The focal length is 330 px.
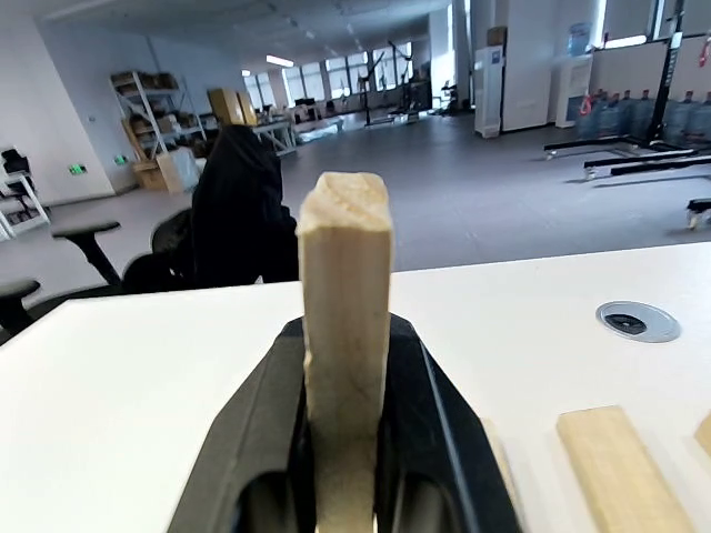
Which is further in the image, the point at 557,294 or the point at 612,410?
the point at 557,294

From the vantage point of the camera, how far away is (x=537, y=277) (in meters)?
0.38

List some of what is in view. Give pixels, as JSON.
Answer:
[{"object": "wooden bar", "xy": [344, 267]}]

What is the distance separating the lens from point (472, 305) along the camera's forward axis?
1.152 ft

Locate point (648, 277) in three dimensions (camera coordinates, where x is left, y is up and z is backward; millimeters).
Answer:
(-300, 14, -345)

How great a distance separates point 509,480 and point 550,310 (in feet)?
0.61

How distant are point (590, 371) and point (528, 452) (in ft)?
0.31

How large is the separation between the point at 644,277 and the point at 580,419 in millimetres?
237

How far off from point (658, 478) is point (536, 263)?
0.28 m

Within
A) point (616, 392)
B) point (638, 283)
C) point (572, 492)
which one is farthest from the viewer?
point (638, 283)

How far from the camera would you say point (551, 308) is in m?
0.33

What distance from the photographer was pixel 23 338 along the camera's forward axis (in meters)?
0.45

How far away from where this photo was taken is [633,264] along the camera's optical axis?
36.7cm

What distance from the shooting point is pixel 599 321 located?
0.30 meters

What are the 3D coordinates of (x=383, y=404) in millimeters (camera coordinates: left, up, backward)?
(-5, -20, -59)

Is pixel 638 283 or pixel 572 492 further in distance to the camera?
pixel 638 283

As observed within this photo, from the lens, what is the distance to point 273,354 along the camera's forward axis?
6.7 centimetres

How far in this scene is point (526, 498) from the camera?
0.19m
